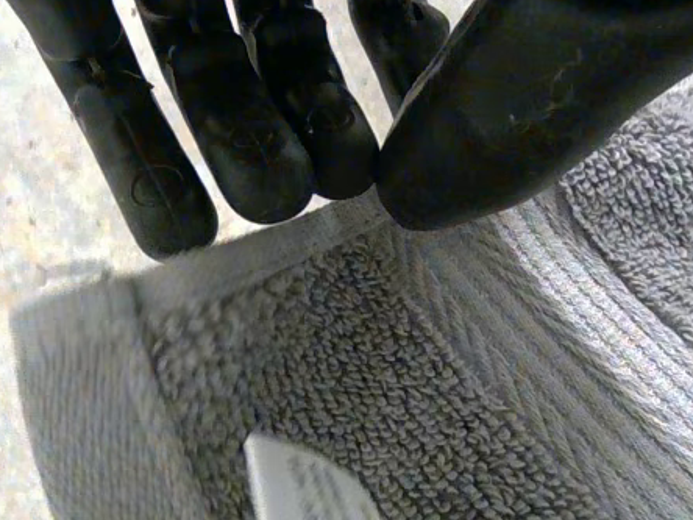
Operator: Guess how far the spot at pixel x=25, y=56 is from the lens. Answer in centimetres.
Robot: ~43.1cm
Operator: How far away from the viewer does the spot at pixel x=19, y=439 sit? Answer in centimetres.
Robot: ~41.7cm
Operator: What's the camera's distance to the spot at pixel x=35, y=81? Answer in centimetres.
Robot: ~43.2cm
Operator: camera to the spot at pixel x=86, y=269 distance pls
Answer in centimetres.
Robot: ~43.9cm
